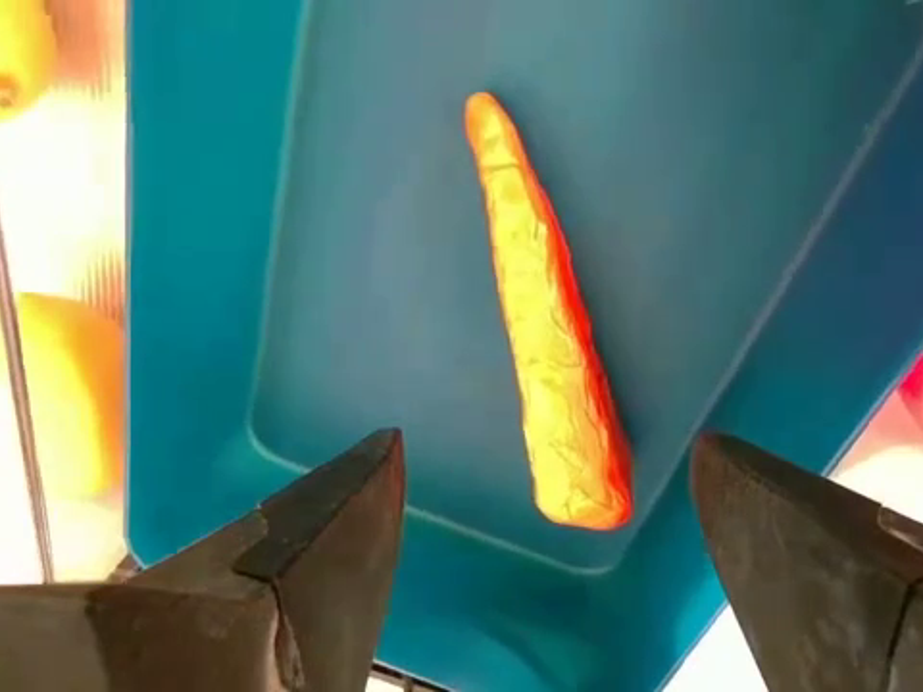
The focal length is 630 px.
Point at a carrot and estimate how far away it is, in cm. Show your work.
Position in the image: (541, 329)
Endpoints: (518, 131), (591, 528)
Apparent span = sqrt((591 - 518)^2 + (528 - 131)^2) = 404 px
Physical span: about 13.0 cm
Distance = focal length * physical span / apparent span = 630 * 13.0 / 404 = 20.3 cm
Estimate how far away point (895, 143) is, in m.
0.17
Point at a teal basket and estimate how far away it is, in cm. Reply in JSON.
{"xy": [312, 289], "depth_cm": 23.3}
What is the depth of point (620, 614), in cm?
24.6
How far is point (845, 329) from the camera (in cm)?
16.2
